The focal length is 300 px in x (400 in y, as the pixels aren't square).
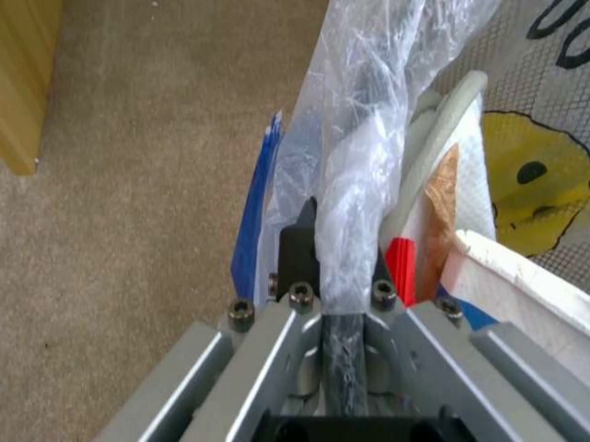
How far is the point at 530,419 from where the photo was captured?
60 mm

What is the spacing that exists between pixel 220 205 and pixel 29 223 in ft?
0.938

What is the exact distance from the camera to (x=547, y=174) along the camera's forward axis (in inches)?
6.87

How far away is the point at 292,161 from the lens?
5.94 inches

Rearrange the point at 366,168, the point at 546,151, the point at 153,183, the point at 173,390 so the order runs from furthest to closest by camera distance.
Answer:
the point at 153,183, the point at 546,151, the point at 366,168, the point at 173,390

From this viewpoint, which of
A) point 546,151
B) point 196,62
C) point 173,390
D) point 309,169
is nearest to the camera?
point 173,390

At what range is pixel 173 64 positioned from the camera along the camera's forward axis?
24.55 inches

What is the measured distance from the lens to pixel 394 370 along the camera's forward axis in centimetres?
9.2

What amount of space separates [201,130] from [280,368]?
0.542m

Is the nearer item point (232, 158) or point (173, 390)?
point (173, 390)

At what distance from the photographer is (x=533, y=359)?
72 millimetres

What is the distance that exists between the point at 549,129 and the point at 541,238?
0.196 ft

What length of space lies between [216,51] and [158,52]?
4.76 inches

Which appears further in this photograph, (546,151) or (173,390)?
(546,151)

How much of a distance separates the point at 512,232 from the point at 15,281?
1.923ft

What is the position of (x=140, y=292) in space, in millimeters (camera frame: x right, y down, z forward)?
(-225, 77, 437)

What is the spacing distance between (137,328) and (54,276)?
0.452 ft

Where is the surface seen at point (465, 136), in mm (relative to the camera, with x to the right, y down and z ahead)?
(87, -33, 151)

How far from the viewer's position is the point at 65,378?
38.2 cm

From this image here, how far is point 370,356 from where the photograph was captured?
9.7 cm

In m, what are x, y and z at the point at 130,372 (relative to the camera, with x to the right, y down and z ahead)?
(-0.218, 0.149, 0.396)

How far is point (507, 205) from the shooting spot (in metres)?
0.201

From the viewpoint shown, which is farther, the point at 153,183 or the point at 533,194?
the point at 153,183
